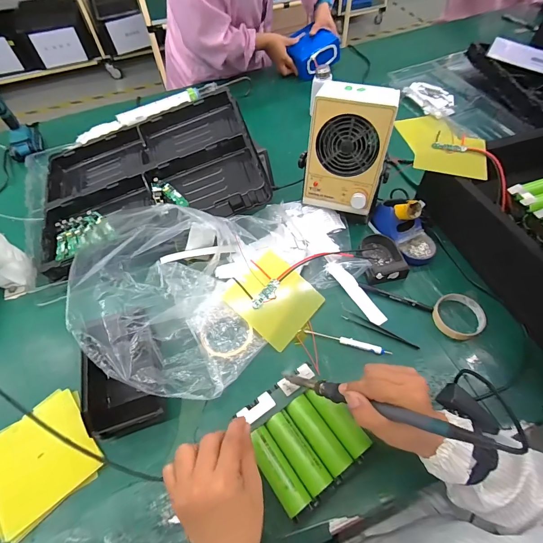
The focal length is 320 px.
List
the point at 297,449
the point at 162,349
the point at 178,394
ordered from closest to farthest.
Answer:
the point at 297,449, the point at 178,394, the point at 162,349

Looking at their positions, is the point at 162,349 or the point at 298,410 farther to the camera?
the point at 162,349

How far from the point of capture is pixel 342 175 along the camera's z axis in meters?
0.615

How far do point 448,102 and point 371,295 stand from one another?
2.184 feet

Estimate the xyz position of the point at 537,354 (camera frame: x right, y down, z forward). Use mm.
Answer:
(435, 136, 526)

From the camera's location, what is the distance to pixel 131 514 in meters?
0.427

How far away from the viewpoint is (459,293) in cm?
59.5

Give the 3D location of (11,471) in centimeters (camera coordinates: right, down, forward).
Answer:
(-36.7, 28.2, 45.4)

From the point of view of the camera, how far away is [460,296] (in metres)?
0.582

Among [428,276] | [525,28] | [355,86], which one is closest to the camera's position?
[355,86]

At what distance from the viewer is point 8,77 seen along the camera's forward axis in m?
2.003

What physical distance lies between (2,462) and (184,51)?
1068mm

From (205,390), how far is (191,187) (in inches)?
16.21

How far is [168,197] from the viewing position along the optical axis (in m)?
0.656

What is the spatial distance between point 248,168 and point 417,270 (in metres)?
0.395

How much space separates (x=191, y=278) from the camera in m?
0.604

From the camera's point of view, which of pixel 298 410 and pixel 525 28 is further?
pixel 525 28

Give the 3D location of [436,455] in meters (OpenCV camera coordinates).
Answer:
(0.181, 0.203, 0.354)

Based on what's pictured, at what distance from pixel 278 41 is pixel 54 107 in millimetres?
1963

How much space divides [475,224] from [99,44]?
2633 mm

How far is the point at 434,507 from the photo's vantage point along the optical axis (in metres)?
0.534

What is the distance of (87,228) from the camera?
661 mm

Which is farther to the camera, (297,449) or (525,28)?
(525,28)
